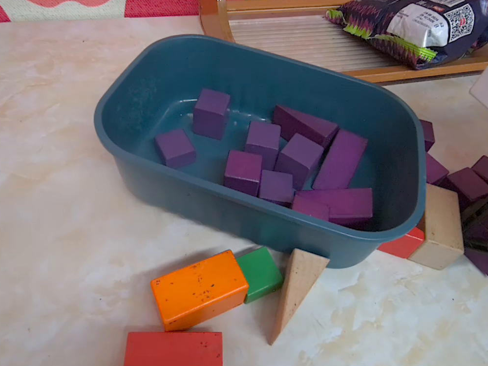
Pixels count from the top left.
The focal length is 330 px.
- Suppose the dozen purple bricks is rotated so it points at the coloured blocks. Does it then point right or left in the camera's view?
- Left
- Explaining to a person looking back at the camera: is the dozen purple bricks on their left or right relative to the coloured blocks?
- Left
